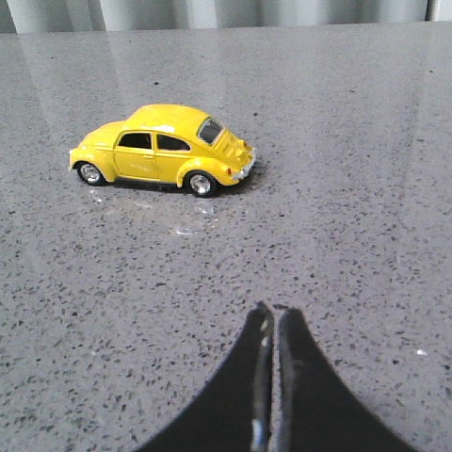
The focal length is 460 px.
How wide is the yellow beetle where the fingers would close on it (cm)? No need to be exact.
~5 cm

Report the longest visible dimension of the yellow beetle. (in cm) No need to be exact.
~10 cm

What distance is the yellow beetle from the camera at (cm)? No need to be exact.
~26 cm

